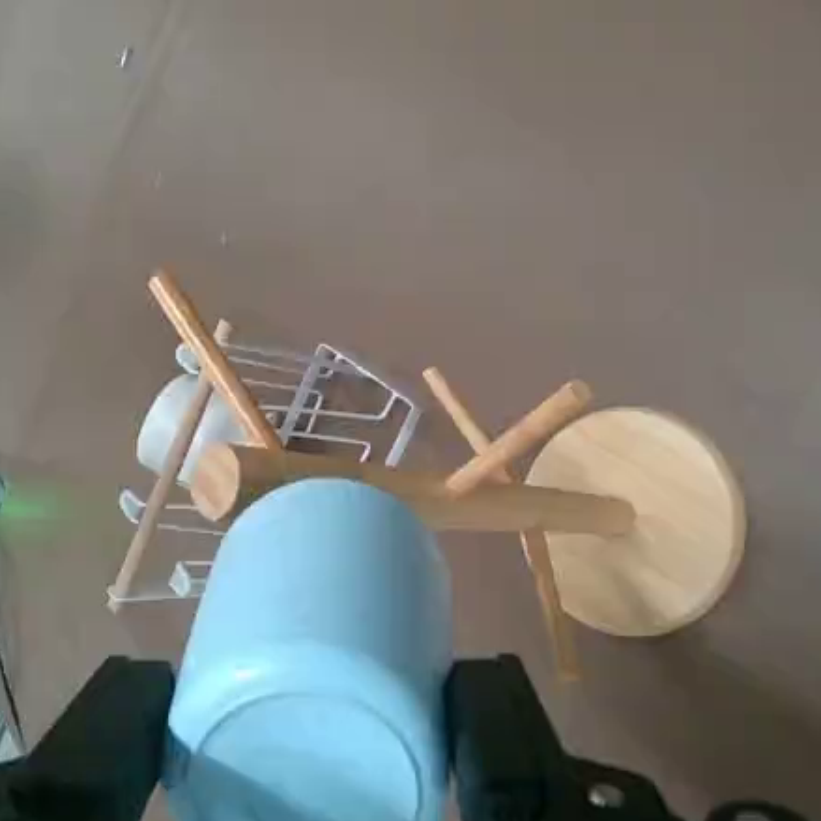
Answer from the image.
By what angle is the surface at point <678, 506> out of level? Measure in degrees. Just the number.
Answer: 1
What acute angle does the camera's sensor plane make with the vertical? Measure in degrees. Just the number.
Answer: 52
